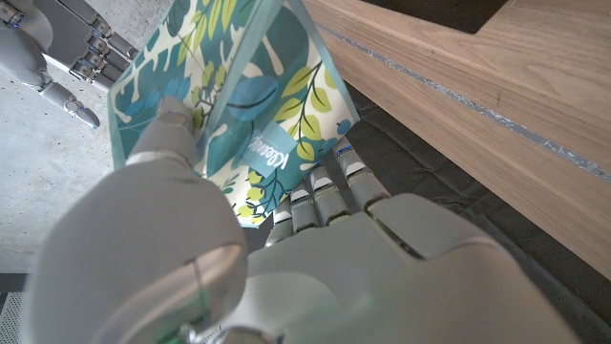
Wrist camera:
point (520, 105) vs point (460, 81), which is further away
point (460, 81)
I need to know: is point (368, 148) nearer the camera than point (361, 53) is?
no
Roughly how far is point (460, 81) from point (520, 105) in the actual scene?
approximately 7.6 cm
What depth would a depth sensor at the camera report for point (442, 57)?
approximately 29.2 cm
